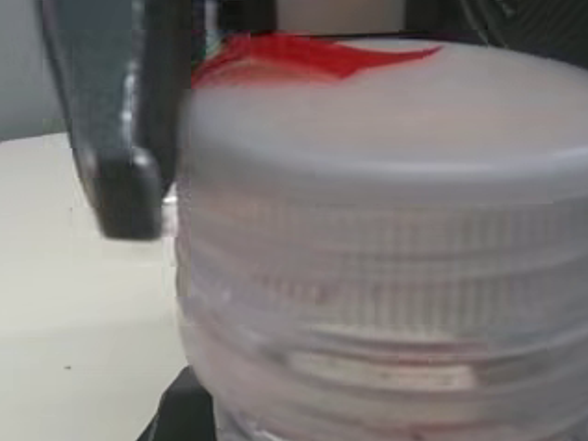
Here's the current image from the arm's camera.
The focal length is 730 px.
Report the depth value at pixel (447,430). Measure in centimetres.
about 5.1 cm
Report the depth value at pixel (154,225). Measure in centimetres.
about 5.1 cm
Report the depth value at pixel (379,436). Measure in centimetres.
about 5.1 cm
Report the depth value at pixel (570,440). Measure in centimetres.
about 5.5 cm
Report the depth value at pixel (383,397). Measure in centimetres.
about 5.1 cm
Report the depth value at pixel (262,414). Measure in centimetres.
about 5.5 cm
